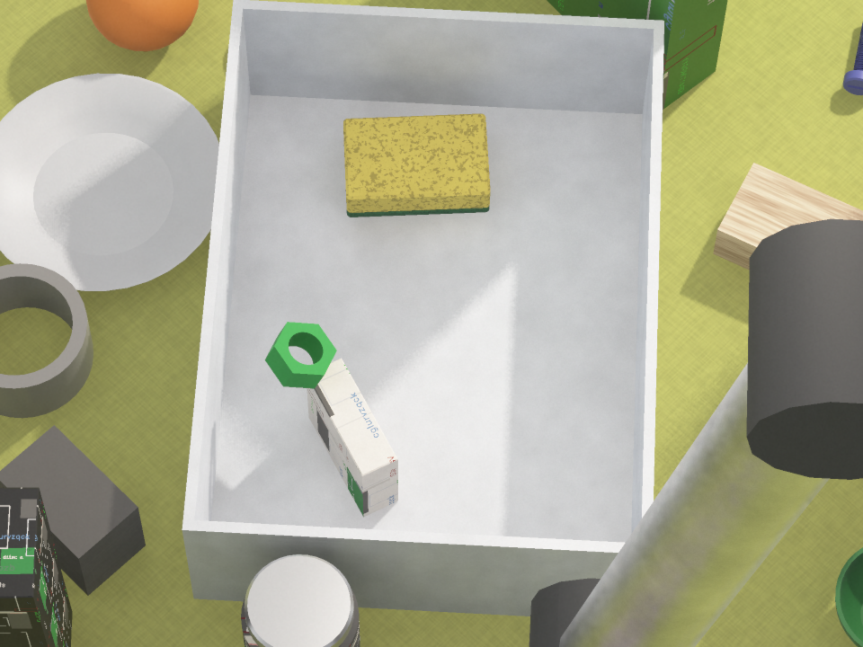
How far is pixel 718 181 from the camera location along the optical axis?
222.5 centimetres

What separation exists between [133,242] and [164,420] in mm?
140

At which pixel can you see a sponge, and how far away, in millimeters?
(416,165), 2192 millimeters

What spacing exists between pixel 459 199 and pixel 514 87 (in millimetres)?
97

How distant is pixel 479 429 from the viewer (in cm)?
213.3

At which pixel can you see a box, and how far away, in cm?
(353, 439), 205.1 cm

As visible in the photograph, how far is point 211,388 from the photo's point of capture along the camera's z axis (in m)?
2.05

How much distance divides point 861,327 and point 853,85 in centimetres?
86.6

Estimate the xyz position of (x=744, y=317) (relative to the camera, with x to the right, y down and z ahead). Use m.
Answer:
(0.221, -0.004, 2.177)

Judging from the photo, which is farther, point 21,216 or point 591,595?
point 21,216

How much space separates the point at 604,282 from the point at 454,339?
0.12 meters

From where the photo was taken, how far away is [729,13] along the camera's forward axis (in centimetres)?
228.9

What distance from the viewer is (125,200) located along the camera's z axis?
221.0cm

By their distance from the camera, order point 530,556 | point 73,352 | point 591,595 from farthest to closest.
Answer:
point 73,352
point 530,556
point 591,595

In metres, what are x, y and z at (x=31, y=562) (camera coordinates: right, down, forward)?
(-0.241, 0.144, 1.862)

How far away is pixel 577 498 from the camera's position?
2.11 m

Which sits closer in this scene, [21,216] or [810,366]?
[810,366]

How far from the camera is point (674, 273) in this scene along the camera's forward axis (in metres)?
2.19

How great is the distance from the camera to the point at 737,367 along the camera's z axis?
2.16m
